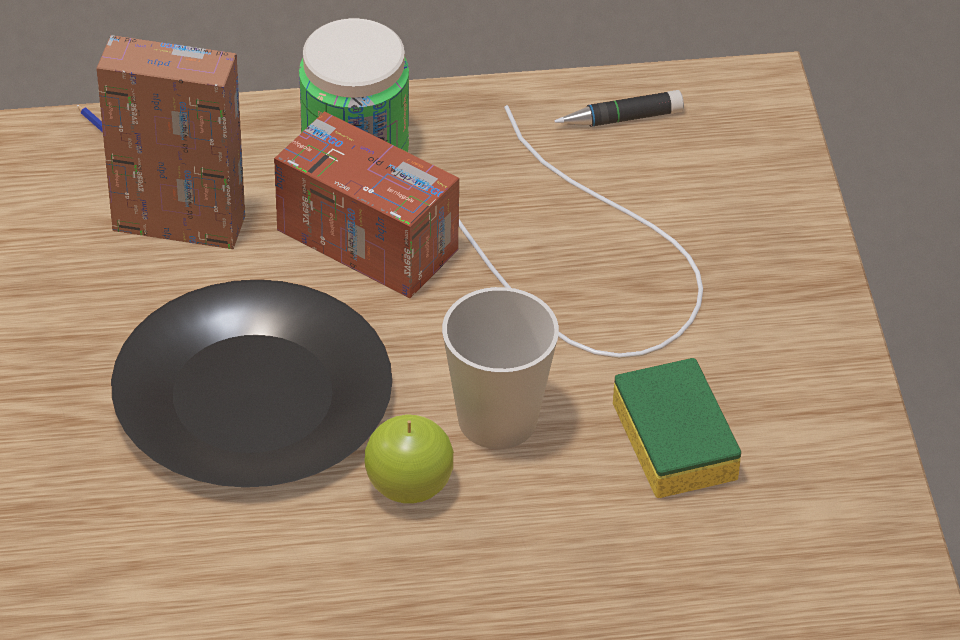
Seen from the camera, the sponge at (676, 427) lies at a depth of 2.1 meters.
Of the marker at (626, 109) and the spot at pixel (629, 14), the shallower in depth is the marker at (626, 109).
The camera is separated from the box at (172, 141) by 2.2 meters.
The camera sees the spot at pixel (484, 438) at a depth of 2.1 meters.
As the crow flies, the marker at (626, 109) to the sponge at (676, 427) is 0.3 meters.
